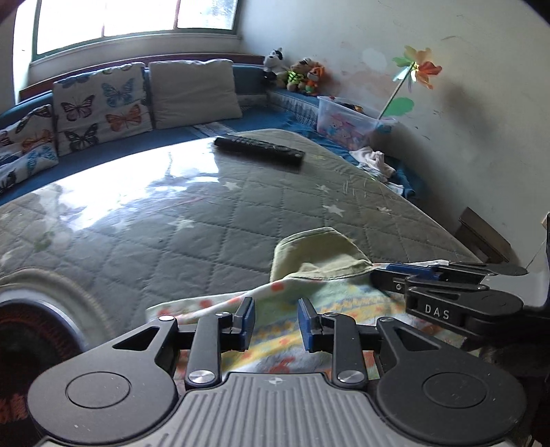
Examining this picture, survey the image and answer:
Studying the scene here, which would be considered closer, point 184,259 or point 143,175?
point 184,259

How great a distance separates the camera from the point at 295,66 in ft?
5.29

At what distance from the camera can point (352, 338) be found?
0.09 metres

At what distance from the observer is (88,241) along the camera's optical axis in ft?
0.75

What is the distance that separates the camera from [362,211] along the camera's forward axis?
1.159ft

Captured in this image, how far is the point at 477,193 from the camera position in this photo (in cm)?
107.7

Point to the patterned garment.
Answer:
[275,330]

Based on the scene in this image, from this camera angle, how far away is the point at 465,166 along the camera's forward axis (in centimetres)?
108.3

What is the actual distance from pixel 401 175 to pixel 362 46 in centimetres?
95.1

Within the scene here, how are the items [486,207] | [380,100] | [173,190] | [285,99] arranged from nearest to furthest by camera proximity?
[173,190] → [486,207] → [380,100] → [285,99]

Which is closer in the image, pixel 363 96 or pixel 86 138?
pixel 86 138

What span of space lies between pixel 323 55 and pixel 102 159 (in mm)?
1628

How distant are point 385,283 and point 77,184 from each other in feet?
1.44

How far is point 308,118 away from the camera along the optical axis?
1.59 m

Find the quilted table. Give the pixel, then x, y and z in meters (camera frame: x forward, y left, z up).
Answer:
(213, 220), at (0.287, 0.073, 0.024)

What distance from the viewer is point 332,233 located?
262mm

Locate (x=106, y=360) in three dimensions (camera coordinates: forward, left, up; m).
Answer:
(0.057, 0.051, -0.035)

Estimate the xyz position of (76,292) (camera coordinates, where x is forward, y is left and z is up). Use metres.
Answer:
(0.181, 0.188, -0.048)

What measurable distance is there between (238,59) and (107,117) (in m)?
1.36
